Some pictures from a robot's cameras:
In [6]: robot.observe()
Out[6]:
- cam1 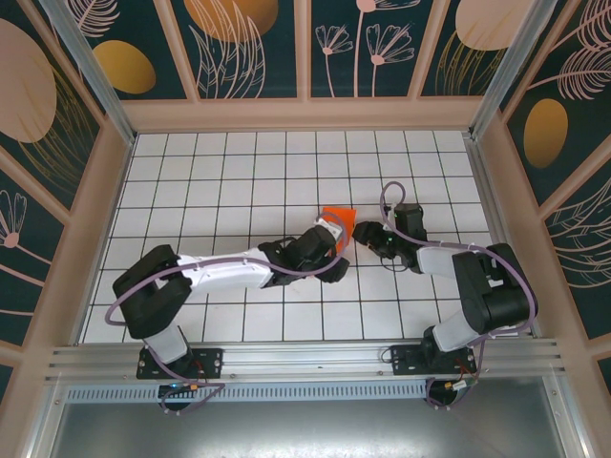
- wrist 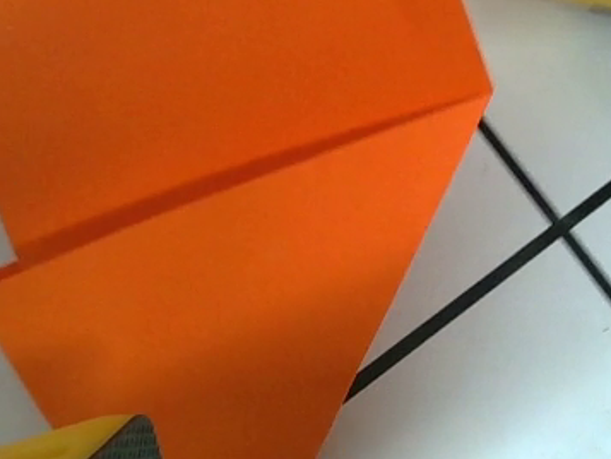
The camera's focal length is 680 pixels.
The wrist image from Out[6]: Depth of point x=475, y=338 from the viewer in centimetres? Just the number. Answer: 17.0
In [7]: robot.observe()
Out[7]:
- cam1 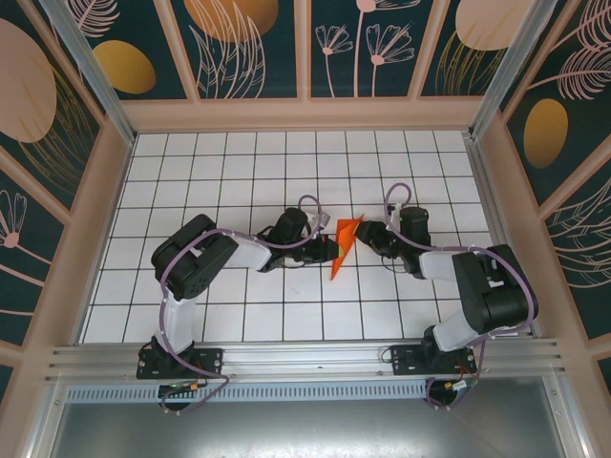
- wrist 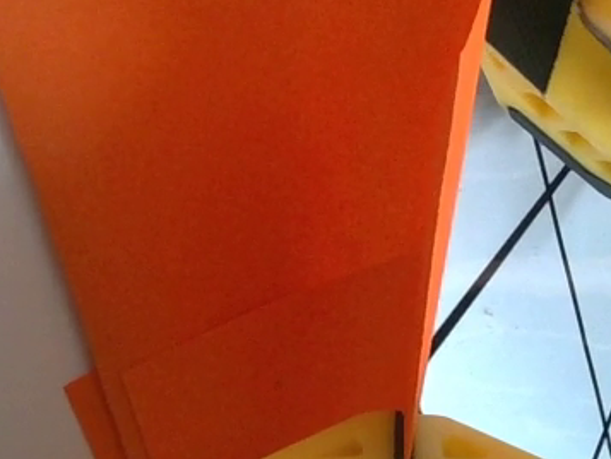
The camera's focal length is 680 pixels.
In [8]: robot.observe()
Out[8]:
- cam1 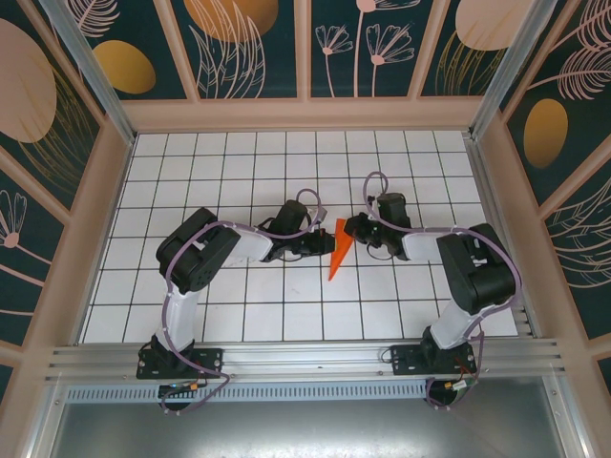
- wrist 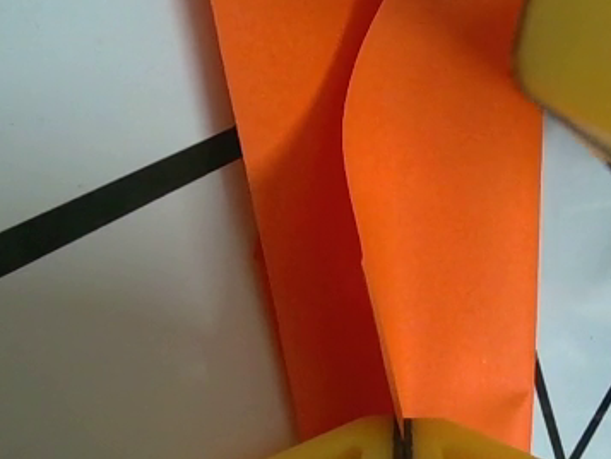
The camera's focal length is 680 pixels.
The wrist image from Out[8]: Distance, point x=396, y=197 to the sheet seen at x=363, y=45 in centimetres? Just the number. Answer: 2.4
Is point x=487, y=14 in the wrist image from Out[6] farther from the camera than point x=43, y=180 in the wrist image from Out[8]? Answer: yep
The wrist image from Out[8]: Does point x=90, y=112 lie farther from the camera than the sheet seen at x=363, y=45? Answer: nope
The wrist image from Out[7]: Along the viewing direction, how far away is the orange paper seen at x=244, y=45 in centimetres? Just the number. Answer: 10.7
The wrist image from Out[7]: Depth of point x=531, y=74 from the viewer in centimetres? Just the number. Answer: 12.0
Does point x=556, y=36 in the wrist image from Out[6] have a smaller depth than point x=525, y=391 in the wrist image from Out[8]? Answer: nope
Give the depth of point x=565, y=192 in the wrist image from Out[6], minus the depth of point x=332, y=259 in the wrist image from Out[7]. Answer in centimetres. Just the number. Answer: 6.3
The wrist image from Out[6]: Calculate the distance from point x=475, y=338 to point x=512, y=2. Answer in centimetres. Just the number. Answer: 9.9
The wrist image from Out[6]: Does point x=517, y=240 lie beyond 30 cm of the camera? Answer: nope
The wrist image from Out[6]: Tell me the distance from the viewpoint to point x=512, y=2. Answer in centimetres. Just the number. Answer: 19.2
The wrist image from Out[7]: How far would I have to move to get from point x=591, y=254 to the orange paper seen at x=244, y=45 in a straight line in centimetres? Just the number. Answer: 18.7
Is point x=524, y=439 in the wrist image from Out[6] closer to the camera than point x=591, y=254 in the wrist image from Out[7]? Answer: yep
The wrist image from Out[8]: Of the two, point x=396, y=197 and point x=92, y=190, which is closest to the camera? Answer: point x=92, y=190
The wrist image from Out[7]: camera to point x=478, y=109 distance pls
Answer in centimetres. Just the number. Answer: 18.2
